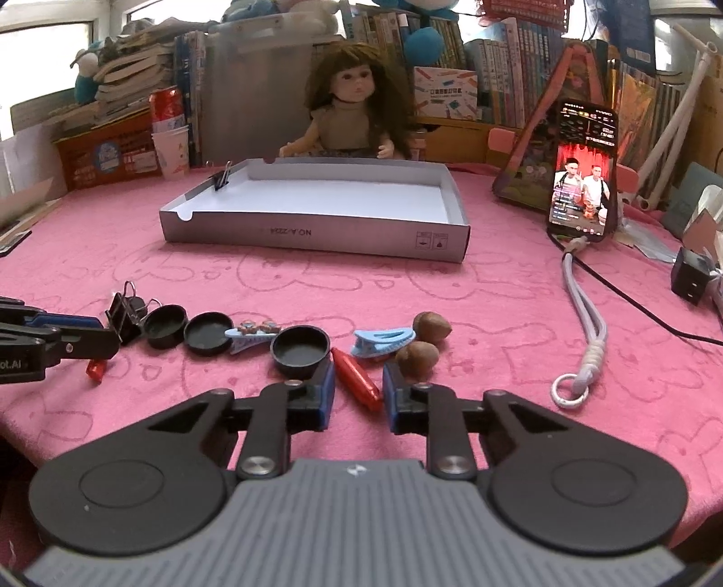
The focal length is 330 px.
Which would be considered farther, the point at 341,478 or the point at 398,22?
the point at 398,22

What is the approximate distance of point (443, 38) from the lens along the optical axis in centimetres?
49.2

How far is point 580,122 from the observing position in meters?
0.295

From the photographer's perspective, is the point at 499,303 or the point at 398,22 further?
the point at 398,22

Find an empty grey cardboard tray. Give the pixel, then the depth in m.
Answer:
[312, 237], 0.285 m

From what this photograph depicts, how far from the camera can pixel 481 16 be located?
1.627ft

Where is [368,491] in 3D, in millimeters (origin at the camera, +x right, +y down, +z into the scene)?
(2, 35, 50)

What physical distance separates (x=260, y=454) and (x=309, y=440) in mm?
93

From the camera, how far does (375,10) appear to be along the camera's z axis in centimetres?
48.4

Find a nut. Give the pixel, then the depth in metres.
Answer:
(416, 359), 0.172 metres

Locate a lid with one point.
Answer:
(300, 350)

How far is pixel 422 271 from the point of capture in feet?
0.883

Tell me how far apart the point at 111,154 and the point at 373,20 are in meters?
0.633

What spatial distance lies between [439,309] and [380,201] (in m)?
0.210

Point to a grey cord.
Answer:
(583, 316)

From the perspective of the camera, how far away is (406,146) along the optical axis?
49.9 centimetres

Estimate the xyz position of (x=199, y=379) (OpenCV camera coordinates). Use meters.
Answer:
(-0.090, 0.052, 0.173)

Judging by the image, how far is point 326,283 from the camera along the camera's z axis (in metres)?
0.254

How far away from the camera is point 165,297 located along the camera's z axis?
234mm

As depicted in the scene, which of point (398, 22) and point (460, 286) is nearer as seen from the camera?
point (460, 286)

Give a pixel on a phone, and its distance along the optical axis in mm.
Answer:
(583, 174), 310 mm

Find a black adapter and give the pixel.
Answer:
(691, 276)

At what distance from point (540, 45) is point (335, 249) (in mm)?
593
